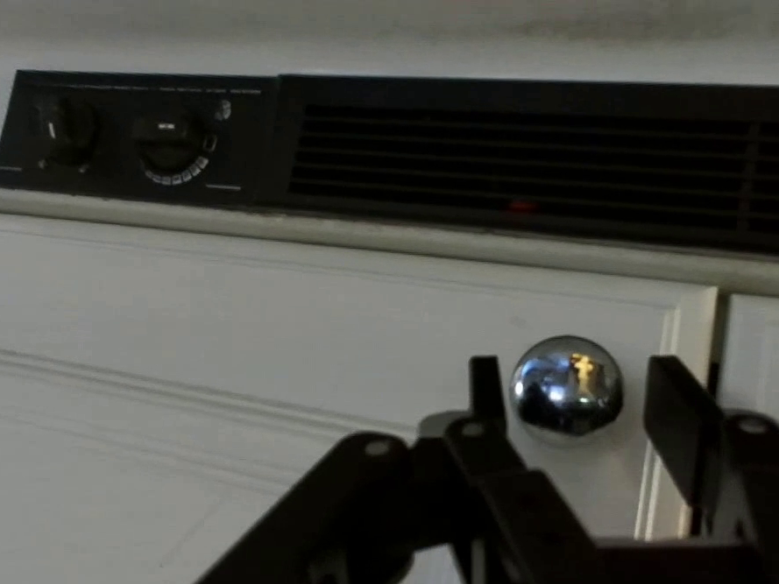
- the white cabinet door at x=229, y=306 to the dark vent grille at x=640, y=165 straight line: 152 mm
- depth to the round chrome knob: 181 mm
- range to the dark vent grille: 198 mm
